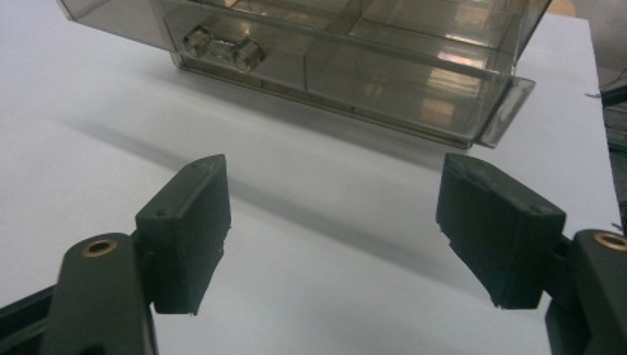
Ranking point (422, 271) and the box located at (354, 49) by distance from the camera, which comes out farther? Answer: Looks like point (422, 271).
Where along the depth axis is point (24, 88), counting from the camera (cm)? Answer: Close to 25.5 centimeters.
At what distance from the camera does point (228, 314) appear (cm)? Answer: Roughly 15.4 centimeters.
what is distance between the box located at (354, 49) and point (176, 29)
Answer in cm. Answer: They're about 8.7 centimeters apart.
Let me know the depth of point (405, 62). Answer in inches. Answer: Estimated at 4.6 inches.
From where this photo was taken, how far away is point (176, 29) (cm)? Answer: Depth: 15.1 centimeters.
